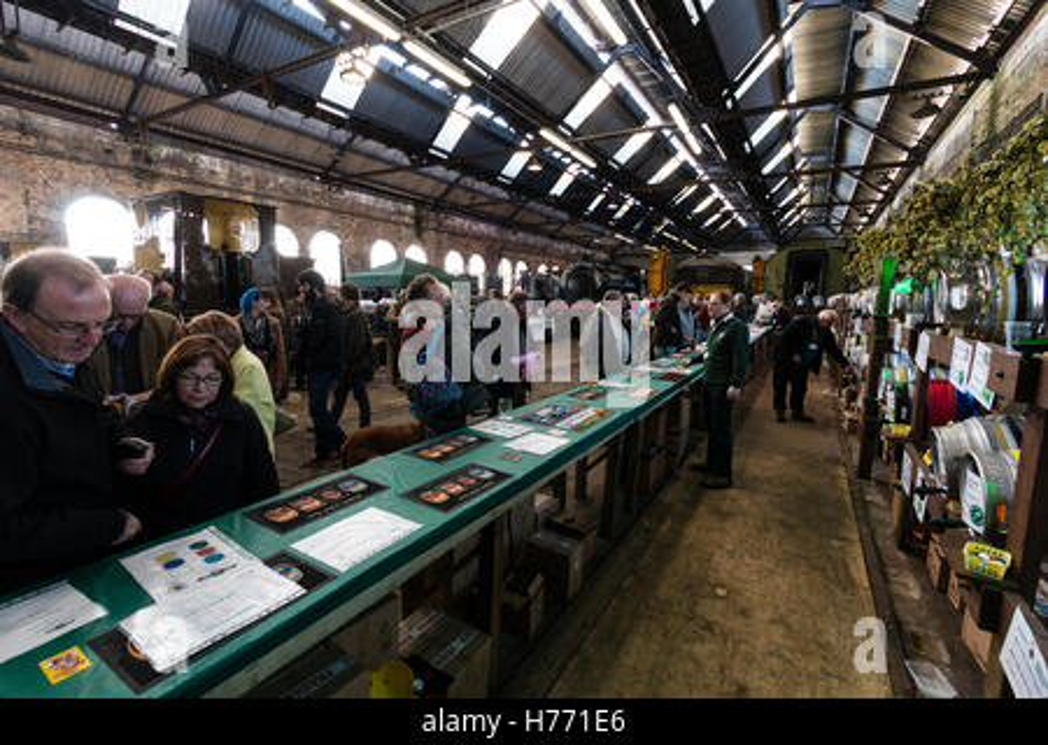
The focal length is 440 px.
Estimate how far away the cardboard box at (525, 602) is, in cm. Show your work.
Edge pixels: (533, 575), (530, 639)
Real span ≈ 33.7 cm
Apparent span = √((533 - 530)² + (639 - 575)²) = 64 px
Distance from the camera = focal length × real span / apparent span = 440 × 33.7 / 64 = 231.7 cm
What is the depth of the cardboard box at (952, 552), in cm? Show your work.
Edge pixels: (956, 528), (956, 571)
Real span ≈ 17.7 cm
Apparent span = 571 - 528 = 43 px
Distance from the camera = focal length × real span / apparent span = 440 × 17.7 / 43 = 181.1 cm
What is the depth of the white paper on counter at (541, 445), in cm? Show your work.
Edge pixels: (504, 446), (570, 440)
Real span ≈ 35.8 cm
Apparent span = √((570 - 504)² + (446 - 440)²) = 66 px
Distance from the camera = focal length × real span / apparent span = 440 × 35.8 / 66 = 238.7 cm
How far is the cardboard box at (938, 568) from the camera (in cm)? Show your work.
Edge pixels: (936, 539), (936, 590)
Real span ≈ 32.1 cm
Apparent span = 590 - 539 = 51 px
Distance from the camera = focal length × real span / apparent span = 440 × 32.1 / 51 = 276.9 cm
